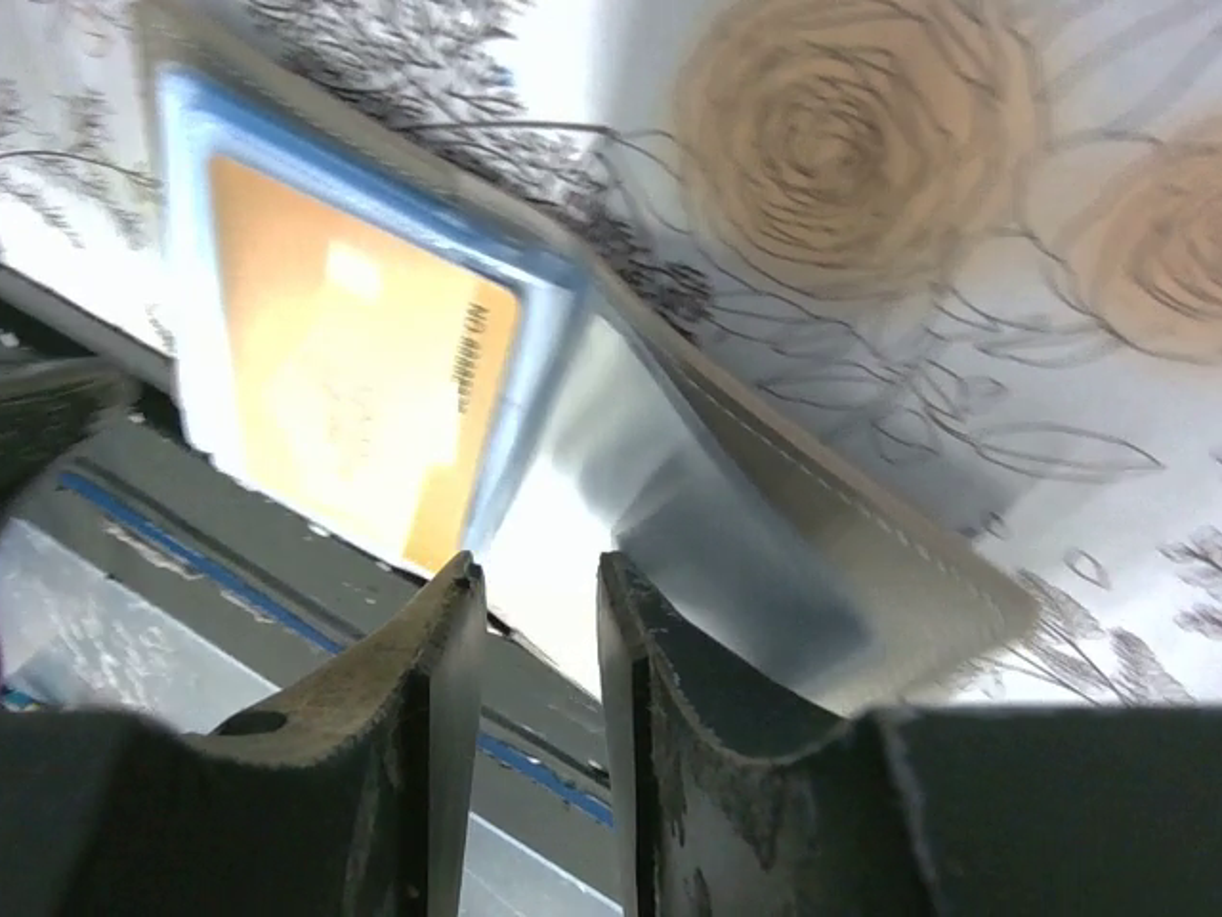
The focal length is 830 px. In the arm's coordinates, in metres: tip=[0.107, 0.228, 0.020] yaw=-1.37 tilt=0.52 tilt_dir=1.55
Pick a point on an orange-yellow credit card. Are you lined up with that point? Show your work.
Orange-yellow credit card: at (371, 329)
Spot straight below the gripper: (565, 533)
Error right in the image ≈ -0.035 m
Error up in the image ≈ 0.037 m
Image right, in the arm's axes = (cos(yaw), sin(yaw)) = (cos(-1.37), sin(-1.37)) = (0.199, -0.980)
Image up, in the arm's axes = (-sin(yaw), cos(yaw)) = (0.980, 0.199)
Move = error right · image right + error up · image up = -0.035 · (0.199, -0.980) + 0.037 · (0.980, 0.199) = (0.029, 0.042) m
Goal = tip + move = (0.107, 0.228) + (0.029, 0.042) = (0.136, 0.270) m
Length of the move = √(0.029² + 0.042²) = 0.051 m
Lined up (within 0.02 m)? 0.051 ≥ 0.02, so no
